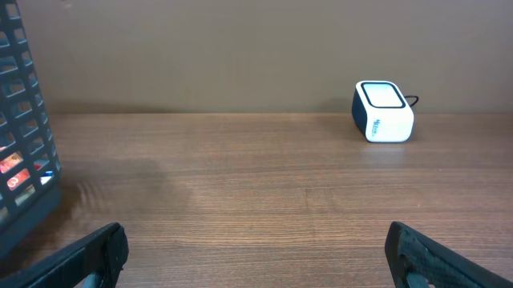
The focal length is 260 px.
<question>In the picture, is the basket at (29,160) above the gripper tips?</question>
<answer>Yes.</answer>
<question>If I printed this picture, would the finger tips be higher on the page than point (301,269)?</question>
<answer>Yes.</answer>
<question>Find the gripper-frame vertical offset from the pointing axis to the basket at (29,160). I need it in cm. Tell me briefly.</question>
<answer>It's 7.2 cm down.</answer>
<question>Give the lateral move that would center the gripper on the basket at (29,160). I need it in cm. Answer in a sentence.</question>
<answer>The arm's lateral step to align the jaws with the basket at (29,160) is 25.8 cm left.</answer>
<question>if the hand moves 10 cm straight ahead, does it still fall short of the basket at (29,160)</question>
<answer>Yes</answer>
